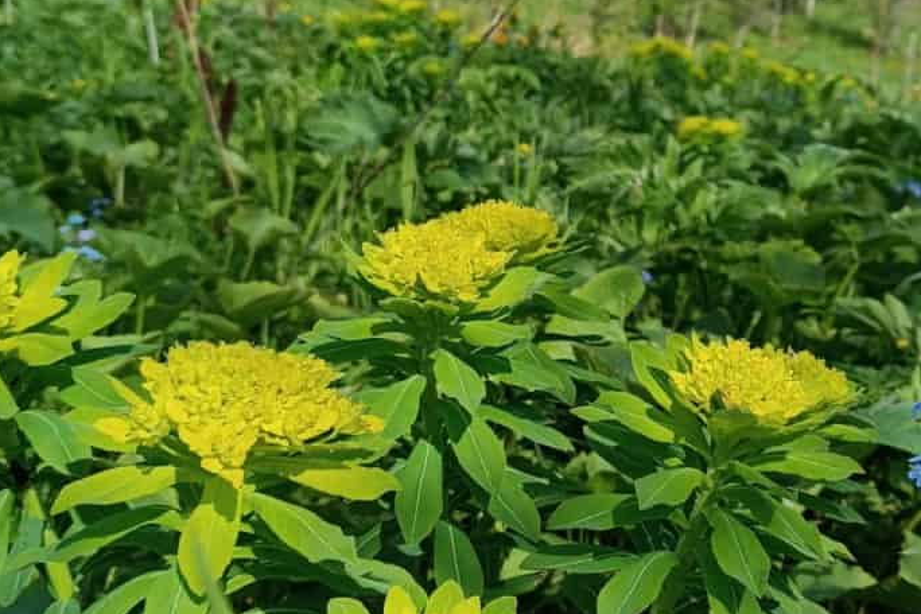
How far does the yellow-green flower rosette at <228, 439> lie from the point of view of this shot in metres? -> 0.378
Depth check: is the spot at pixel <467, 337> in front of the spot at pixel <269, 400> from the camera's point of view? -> No
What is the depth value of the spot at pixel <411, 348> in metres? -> 0.473
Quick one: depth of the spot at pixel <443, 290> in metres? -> 0.448
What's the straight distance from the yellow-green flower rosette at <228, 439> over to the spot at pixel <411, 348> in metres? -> 0.103
